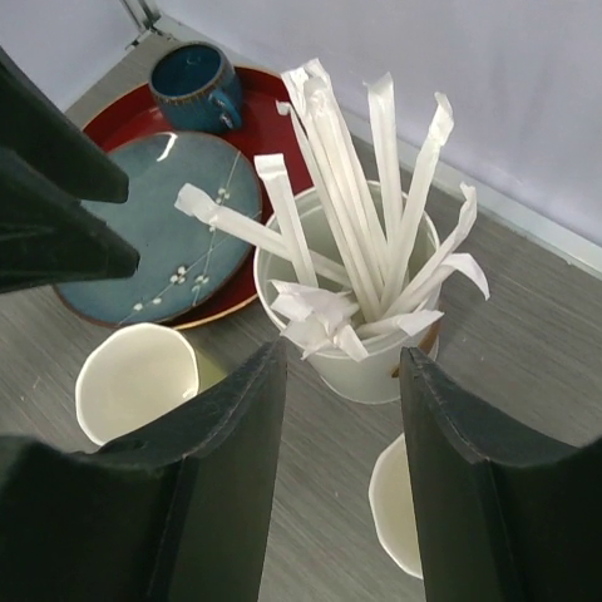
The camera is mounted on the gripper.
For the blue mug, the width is 9 centimeters.
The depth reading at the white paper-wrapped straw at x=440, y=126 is 23 centimeters.
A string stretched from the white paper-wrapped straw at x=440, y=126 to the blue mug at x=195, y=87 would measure 37 centimeters.
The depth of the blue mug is 51 centimeters.
